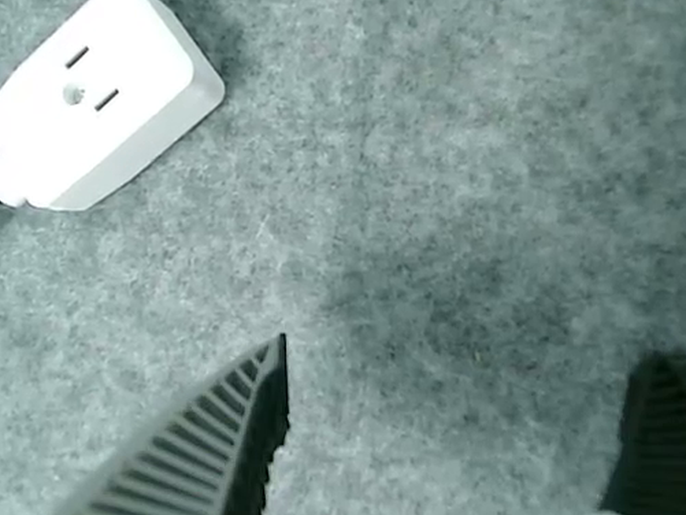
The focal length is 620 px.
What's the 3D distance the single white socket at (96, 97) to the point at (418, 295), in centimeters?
7 centimeters
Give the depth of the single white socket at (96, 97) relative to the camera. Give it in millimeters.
107 millimeters
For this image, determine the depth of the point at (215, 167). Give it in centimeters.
12 centimeters
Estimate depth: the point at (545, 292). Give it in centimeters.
12 centimeters
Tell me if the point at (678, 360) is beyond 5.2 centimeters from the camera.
Yes
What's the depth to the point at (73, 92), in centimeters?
11 centimeters
